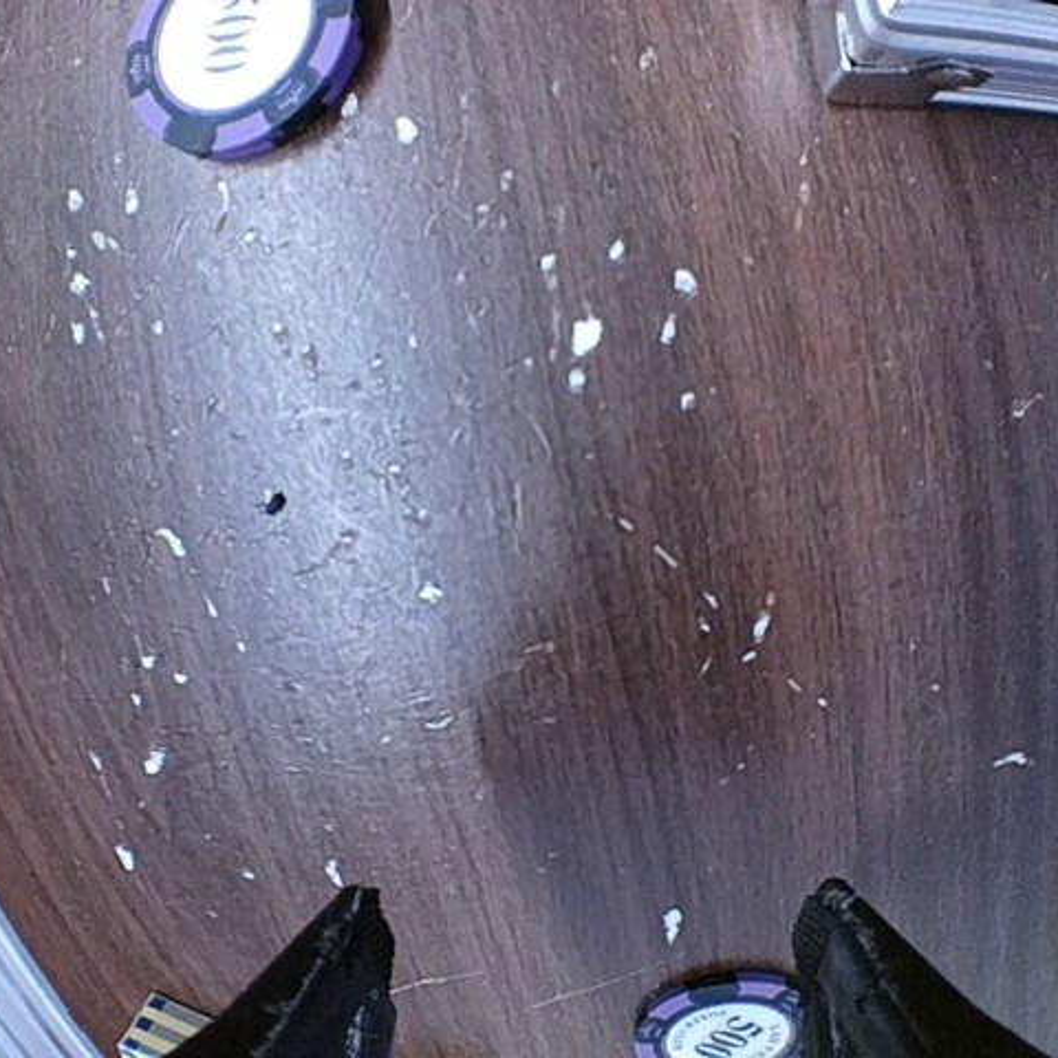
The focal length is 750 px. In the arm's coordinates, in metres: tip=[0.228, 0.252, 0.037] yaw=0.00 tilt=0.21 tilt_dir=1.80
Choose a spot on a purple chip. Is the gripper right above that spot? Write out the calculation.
Purple chip: pixel (230, 78)
Going straight down, the gripper lands at: (600, 814)
Offset right in the picture ≈ -0.052 m
Offset up in the picture ≈ 0.118 m
Picture right, in the arm's axes = (cos(yaw), sin(yaw)) = (cos(0.00), sin(0.00)) = (1.000, 0.000)
Picture up, in the arm's axes = (-sin(yaw), cos(yaw)) = (0.000, 1.000)
Move = offset right × picture right + offset up × picture up = -0.052 × (1.000, 0.000) + 0.118 × (0.000, 1.000) = (-0.052, 0.118) m
Goal = tip + move = (0.228, 0.252) + (-0.052, 0.118) = (0.176, 0.370) m
Length of the move = √((-0.052)² + 0.118²) = 0.129 m
Lined up (within 0.02 m)? 0.129 ≥ 0.02, so no
